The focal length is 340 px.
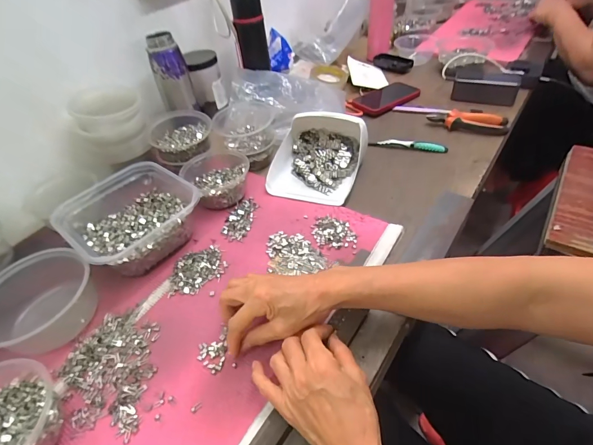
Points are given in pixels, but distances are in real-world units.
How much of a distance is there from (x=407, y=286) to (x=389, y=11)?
99.6 cm

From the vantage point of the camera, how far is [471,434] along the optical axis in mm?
480

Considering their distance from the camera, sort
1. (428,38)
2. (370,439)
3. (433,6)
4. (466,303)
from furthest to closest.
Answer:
(433,6) → (428,38) → (466,303) → (370,439)

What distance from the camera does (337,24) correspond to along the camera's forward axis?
0.992 meters

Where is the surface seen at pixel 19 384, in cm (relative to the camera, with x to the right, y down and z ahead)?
(-29.2, 17.1, 36.0)

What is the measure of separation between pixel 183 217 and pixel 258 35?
50.2 cm

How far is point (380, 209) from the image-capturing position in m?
0.547

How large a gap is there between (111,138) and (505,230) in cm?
90.4

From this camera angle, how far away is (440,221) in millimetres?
518

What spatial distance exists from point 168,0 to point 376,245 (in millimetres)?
627

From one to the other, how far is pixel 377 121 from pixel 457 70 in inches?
11.34

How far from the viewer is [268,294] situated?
13.88 inches

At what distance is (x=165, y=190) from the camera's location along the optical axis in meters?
0.562

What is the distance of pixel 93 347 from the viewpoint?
0.414 metres

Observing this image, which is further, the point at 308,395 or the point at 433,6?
the point at 433,6

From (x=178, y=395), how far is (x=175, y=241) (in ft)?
0.696

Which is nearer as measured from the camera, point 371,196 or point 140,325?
point 140,325

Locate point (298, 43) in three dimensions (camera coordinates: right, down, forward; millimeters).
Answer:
(6, -520, 991)

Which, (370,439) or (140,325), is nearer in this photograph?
(370,439)

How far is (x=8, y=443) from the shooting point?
13.13 inches

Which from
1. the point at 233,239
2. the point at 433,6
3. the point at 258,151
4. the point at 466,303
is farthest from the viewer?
the point at 433,6

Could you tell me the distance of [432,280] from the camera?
1.155 ft

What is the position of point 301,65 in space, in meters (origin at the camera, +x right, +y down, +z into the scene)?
(0.012, -0.424, 0.923)
